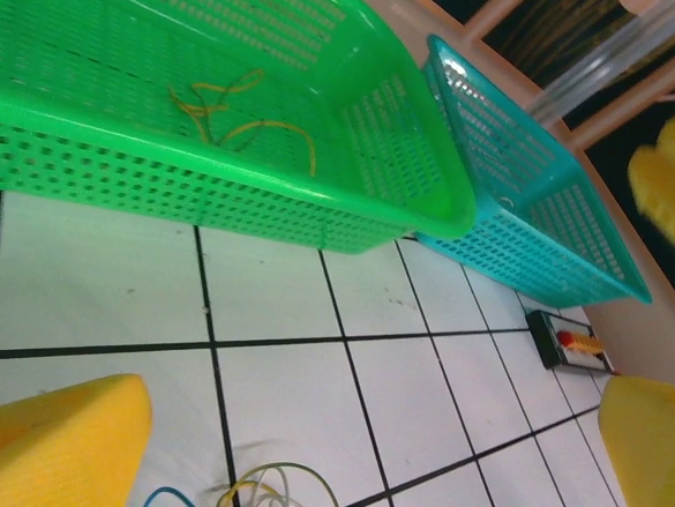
The remaining forward travel before the fingers are even with the teal basket near (x=545, y=238) is 29.2 cm.
The z-distance from the camera to the green basket near (x=339, y=161) is 43.0 cm.
For the fingers to line up with the green basket near (x=339, y=161), the hand should shift 2.9 cm left.
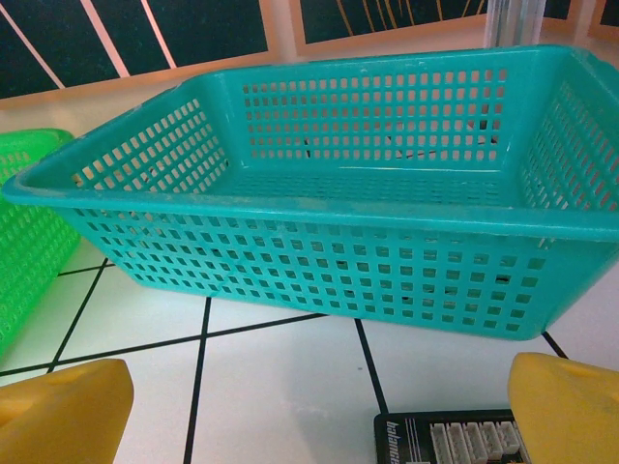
The remaining forward travel before the fingers are even with the green basket near (x=37, y=241) is 19.2 cm.
The z-distance from the camera to the teal basket near (x=432, y=190) is 34.1 cm.
For the fingers to line up with the green basket near (x=37, y=241), the hand should shift 21.3 cm left.
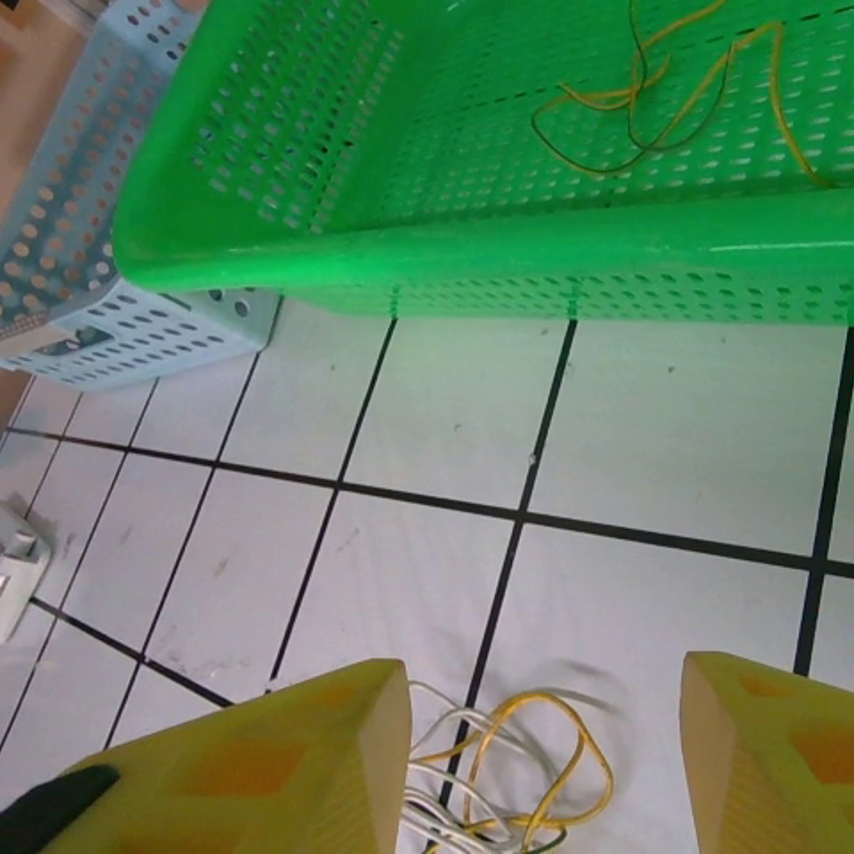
The remaining forward travel before the fingers are even with the basket near (x=342, y=152) is 31.6 cm.
For the fingers to line up with the basket near (x=342, y=152), the hand should shift 9.7 cm left.
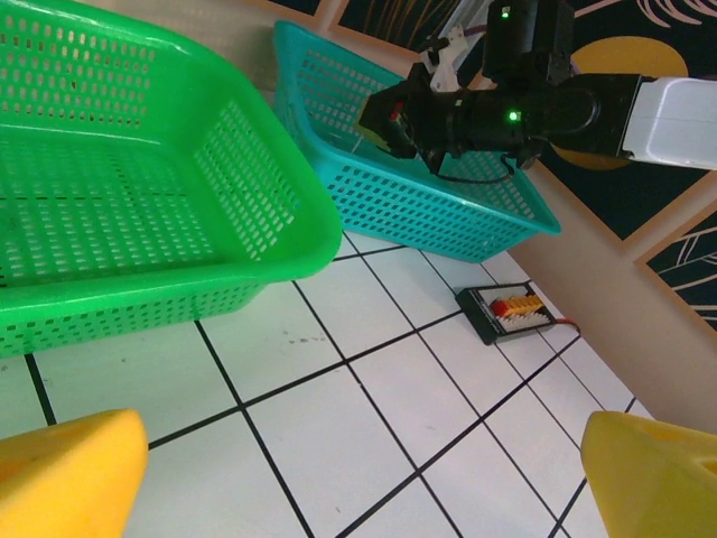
The remaining forward travel before the fingers are even with the light blue basket near (x=389, y=198) is 35.3 cm.
For the fingers to line up with the light blue basket near (x=389, y=198), the hand should shift 2.9 cm right.
